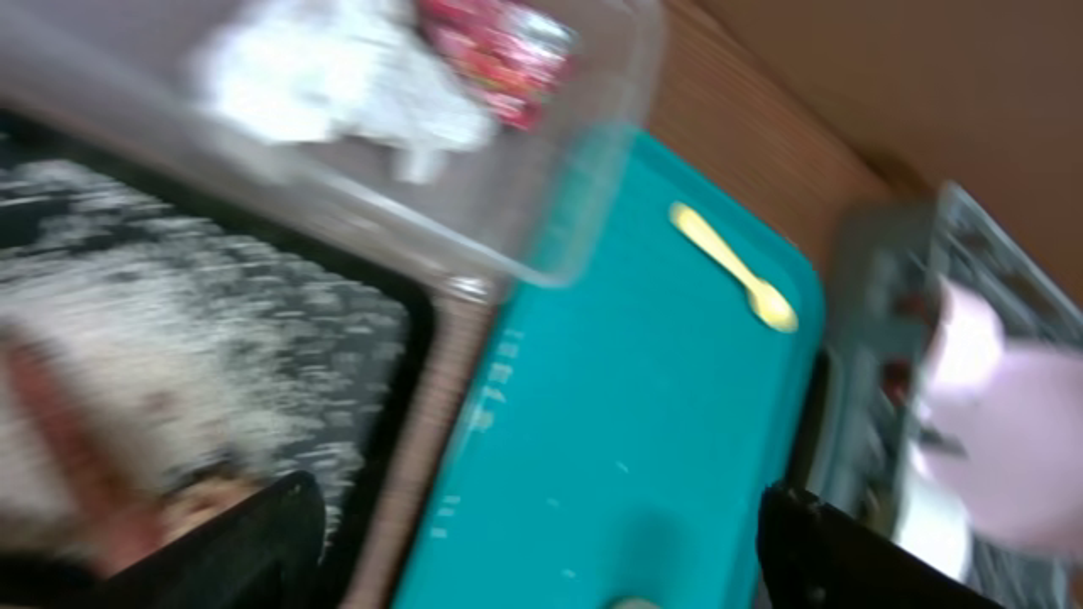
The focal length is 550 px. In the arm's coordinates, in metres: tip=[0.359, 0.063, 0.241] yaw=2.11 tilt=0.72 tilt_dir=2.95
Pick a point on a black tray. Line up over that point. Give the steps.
Black tray: at (39, 142)
Spot straight below the gripper: (317, 387)
Gap right in the picture ~ -0.124 m
Gap up in the picture ~ 0.116 m
Picture right, in the arm's axes = (cos(yaw), sin(yaw)) = (cos(2.11), sin(2.11)) = (-0.513, 0.858)
Picture up, in the arm's axes = (-sin(yaw), cos(yaw)) = (-0.858, -0.513)
Move = gap right * picture right + gap up * picture up = -0.124 * (-0.513, 0.858) + 0.116 * (-0.858, -0.513) = (-0.036, -0.166) m
Goal = tip + move = (0.359, 0.063) + (-0.036, -0.166) = (0.323, -0.103) m
Length of the move = sqrt((-0.036)**2 + (-0.166)**2) = 0.170 m
Lined up before the move (within 0.02 m)? 0.170 >= 0.02, so no
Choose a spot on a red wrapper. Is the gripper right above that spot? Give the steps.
Red wrapper: at (505, 44)
Spot straight below the gripper: (317, 387)
Gap right in the picture ~ 0.098 m
Gap up in the picture ~ 0.211 m
Picture right, in the arm's axes = (cos(yaw), sin(yaw)) = (cos(2.11), sin(2.11)) = (-0.513, 0.858)
Picture up, in the arm's axes = (-sin(yaw), cos(yaw)) = (-0.858, -0.513)
Move = gap right * picture right + gap up * picture up = 0.098 * (-0.513, 0.858) + 0.211 * (-0.858, -0.513) = (-0.231, -0.024) m
Goal = tip + move = (0.359, 0.063) + (-0.231, -0.024) = (0.128, 0.039) m
Length of the move = sqrt((-0.231)**2 + (-0.024)**2) = 0.232 m
Lined up (within 0.02 m)? 0.232 >= 0.02, so no
